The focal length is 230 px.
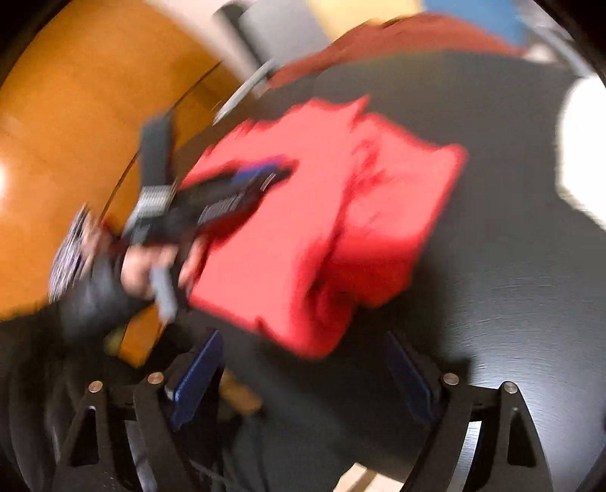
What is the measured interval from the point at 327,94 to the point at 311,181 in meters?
0.252

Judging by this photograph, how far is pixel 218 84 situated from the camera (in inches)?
43.73

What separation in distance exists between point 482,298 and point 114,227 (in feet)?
4.317

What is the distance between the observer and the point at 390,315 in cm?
14.6

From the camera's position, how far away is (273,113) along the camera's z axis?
407 mm

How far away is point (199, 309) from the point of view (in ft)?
0.897

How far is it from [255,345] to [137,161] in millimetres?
1228

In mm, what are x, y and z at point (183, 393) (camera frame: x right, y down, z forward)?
(-42, 45, 65)

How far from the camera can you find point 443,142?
167mm

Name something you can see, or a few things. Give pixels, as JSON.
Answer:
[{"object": "sweater", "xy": [295, 227]}, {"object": "orange wooden floor", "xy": [76, 114]}]

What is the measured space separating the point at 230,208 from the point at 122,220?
1143mm

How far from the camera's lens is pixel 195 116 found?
3.515 ft

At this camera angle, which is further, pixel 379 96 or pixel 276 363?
pixel 379 96

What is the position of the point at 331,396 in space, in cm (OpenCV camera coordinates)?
(2.1, 9.3, 14.5)

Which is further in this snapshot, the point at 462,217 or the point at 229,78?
the point at 229,78

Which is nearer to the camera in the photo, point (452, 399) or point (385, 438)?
point (452, 399)

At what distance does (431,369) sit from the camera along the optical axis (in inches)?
2.82

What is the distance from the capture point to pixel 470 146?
149 millimetres
